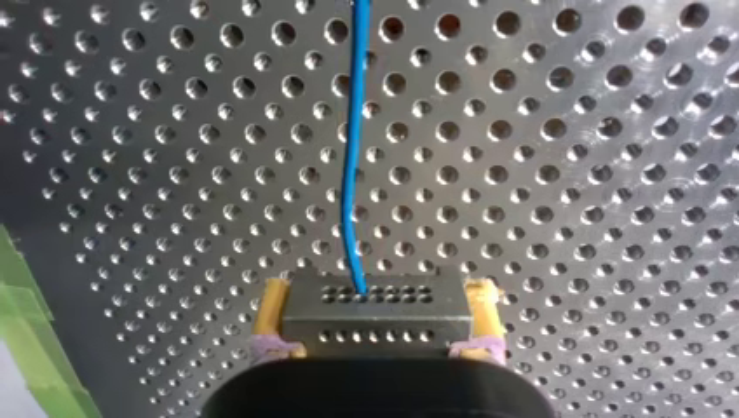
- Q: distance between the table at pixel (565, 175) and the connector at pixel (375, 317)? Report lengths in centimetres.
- around 13.3 centimetres
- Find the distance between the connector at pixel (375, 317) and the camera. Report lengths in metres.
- around 0.113 metres
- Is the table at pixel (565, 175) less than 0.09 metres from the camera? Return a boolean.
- false
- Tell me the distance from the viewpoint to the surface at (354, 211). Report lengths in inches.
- around 9.5 inches
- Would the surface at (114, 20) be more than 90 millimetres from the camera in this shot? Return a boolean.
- true
